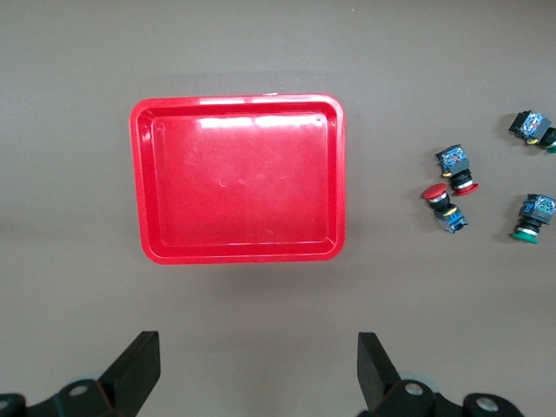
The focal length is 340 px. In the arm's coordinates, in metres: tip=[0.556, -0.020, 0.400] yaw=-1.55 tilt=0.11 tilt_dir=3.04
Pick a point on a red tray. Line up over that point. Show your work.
Red tray: pixel (239, 177)
Going straight down, the gripper lands at: (277, 202)
Gap right in the picture ≈ -0.062 m
Gap up in the picture ≈ 0.041 m
Picture right, in the arm's axes = (cos(yaw), sin(yaw)) = (cos(-1.55), sin(-1.55)) = (0.021, -1.000)
Picture up, in the arm's axes = (-sin(yaw), cos(yaw)) = (1.000, 0.021)
Move = gap right × picture right + gap up × picture up = -0.062 × (0.021, -1.000) + 0.041 × (1.000, 0.021) = (0.040, 0.063) m
Goal = tip + move = (0.556, -0.020) + (0.040, 0.063) = (0.596, 0.043) m
Distance to move = √(0.040² + 0.063²) = 0.075 m
Lined up before moving (within 0.02 m)? 0.075 ≥ 0.02, so no
